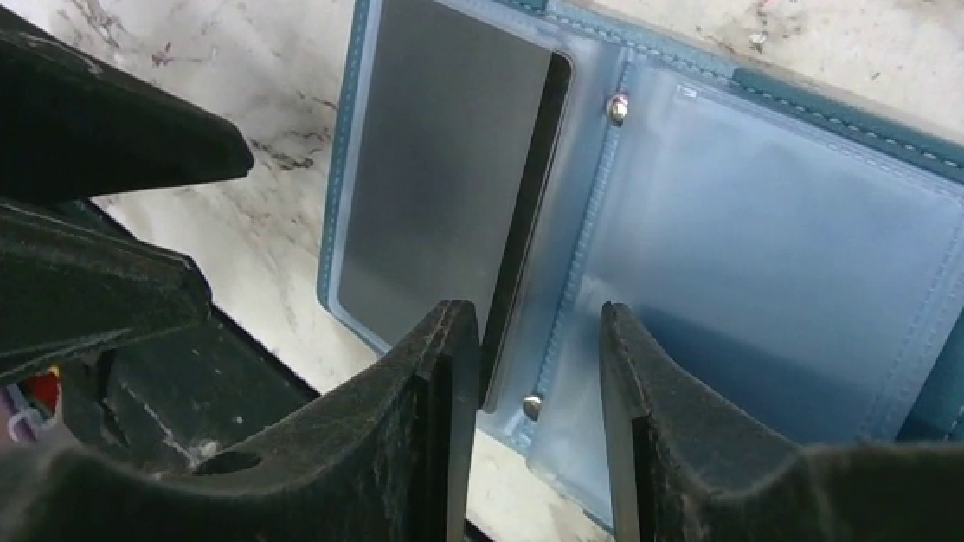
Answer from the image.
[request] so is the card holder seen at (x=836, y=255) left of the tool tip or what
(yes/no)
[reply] no
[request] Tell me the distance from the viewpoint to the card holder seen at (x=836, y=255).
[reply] It's about 121 millimetres away.
